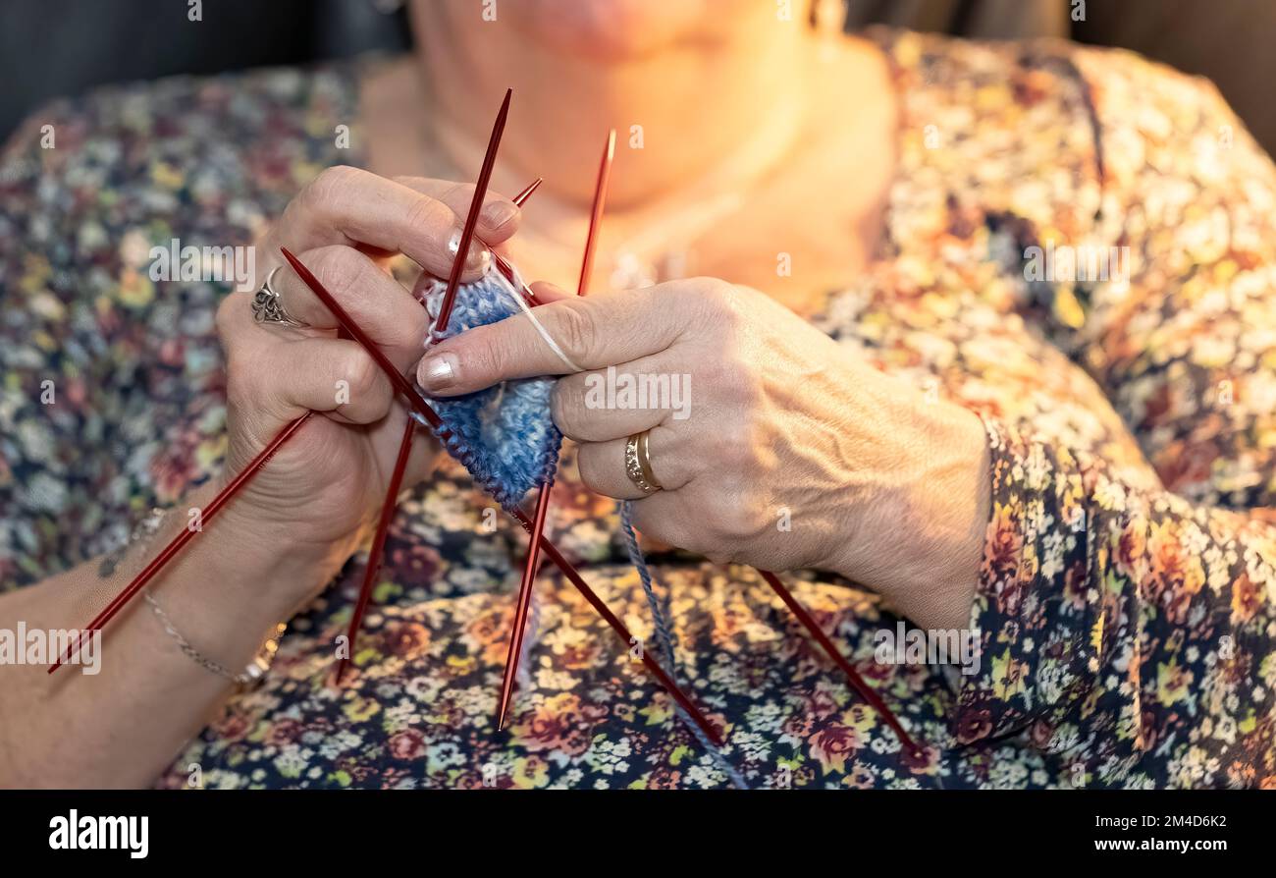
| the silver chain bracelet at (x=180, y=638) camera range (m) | 0.639 |
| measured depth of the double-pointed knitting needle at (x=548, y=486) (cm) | 59.2 |
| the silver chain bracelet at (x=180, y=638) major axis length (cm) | 6.6 |
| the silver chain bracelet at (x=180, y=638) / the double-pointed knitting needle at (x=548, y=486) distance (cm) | 14.4 |
